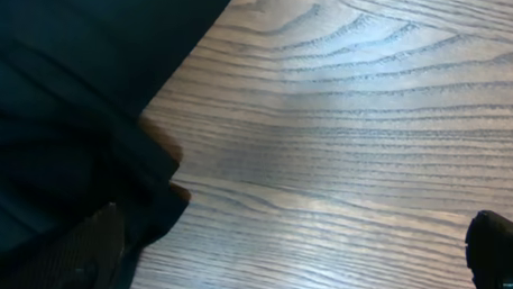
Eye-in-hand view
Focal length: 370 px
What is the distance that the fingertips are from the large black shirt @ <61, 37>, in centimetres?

19 cm

